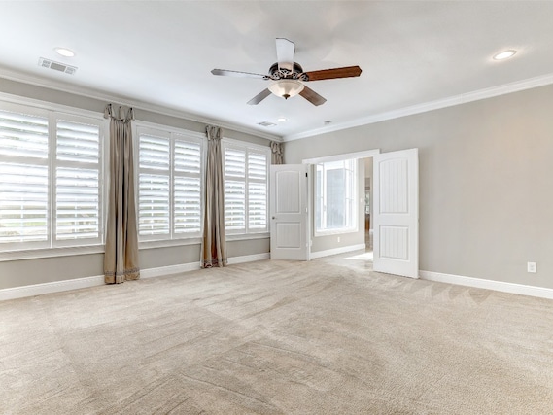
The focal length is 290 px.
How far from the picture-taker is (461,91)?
14.0 ft

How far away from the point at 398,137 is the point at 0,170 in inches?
230

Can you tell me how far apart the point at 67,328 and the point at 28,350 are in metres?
0.44

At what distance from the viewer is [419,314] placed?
10.4 feet

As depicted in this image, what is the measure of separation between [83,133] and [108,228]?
56.8 inches

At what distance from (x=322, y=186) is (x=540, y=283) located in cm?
480

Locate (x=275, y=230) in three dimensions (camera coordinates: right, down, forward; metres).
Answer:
(-0.02, 0.52, 6.56)

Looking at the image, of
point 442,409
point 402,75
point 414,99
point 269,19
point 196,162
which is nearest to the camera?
point 442,409

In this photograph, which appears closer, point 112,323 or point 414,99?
point 112,323

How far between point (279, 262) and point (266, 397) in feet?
14.4

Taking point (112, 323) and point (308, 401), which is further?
point (112, 323)

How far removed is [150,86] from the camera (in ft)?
13.7

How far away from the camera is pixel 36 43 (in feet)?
9.99

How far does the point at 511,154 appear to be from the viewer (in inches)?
159

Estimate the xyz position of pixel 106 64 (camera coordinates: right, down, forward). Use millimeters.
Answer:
(-2047, -1721, 3496)

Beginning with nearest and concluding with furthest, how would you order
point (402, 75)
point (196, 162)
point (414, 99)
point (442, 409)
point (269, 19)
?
point (442, 409), point (269, 19), point (402, 75), point (414, 99), point (196, 162)

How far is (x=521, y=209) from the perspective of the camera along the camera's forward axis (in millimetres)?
3953

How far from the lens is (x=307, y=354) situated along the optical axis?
2.30 meters

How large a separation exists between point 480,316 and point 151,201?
4.82m

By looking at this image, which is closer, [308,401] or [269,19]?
[308,401]

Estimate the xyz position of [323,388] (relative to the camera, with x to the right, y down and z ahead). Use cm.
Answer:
(30, 116, 186)

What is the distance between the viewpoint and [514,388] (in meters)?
1.87

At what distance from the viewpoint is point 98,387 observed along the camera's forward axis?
6.17 feet
